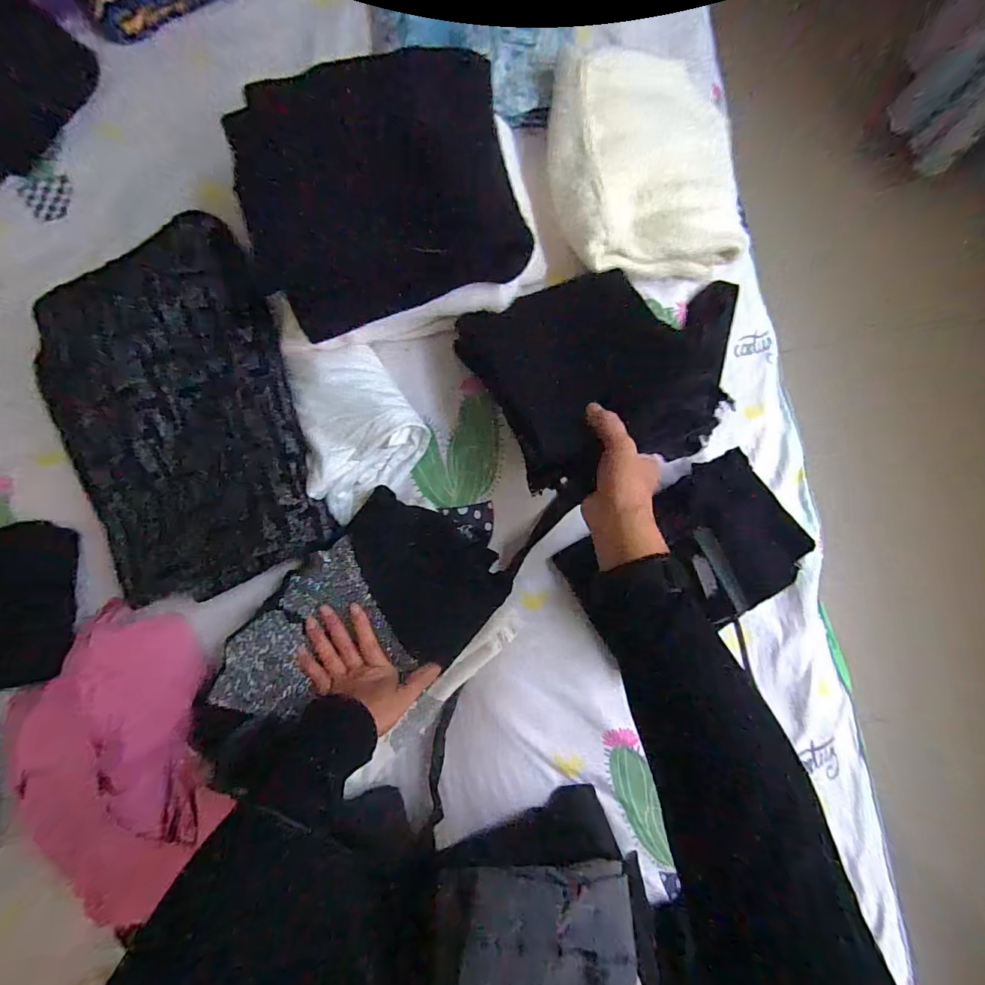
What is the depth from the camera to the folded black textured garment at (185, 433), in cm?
53.3
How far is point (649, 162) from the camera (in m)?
0.505
